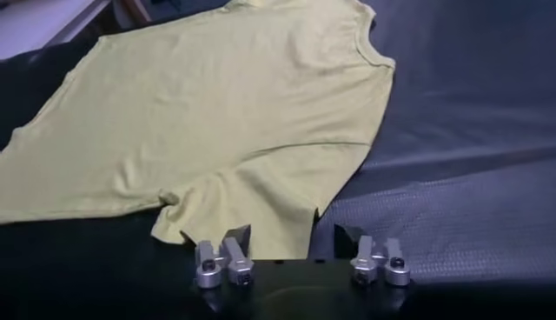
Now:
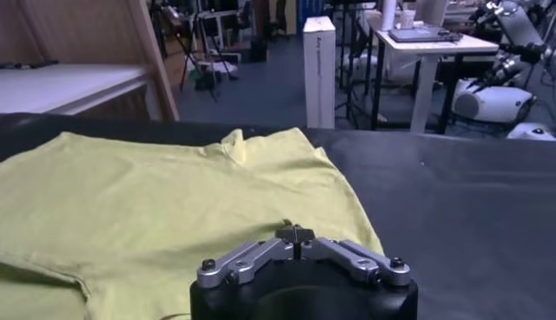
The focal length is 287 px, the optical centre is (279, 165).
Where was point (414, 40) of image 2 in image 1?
out of view
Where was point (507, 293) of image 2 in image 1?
[442, 37]
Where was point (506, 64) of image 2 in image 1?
out of view
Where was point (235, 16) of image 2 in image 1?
out of view
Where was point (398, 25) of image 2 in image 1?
out of view
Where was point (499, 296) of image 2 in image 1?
[437, 41]
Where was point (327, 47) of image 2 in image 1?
out of view
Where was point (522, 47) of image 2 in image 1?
out of view
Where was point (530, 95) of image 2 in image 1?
out of view
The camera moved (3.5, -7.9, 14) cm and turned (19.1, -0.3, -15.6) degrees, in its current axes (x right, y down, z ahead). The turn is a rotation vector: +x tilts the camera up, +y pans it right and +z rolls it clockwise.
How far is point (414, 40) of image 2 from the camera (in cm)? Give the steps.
Same point in image 1: out of view, so can't triangulate
Depth ≈ 118.0 cm
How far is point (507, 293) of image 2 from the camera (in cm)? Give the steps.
Same point in image 1: (442, 37)
Lens distortion: small
Without the rotation = (442, 37) rotated by (-19.1, 0.3, 15.6) degrees = (448, 183)
Shift in y = 183 − 293 = -110 px
Pixels from centre = 183 − 165 = 18 px
Depth = (focal length × move down − pixels from centre × move ahead) / shift = (287 × (-7.9) − 18 × 14) / (-110) = (-2267.3 − 252) / (-110) = -2519.3 / (-110) = 22.9 cm
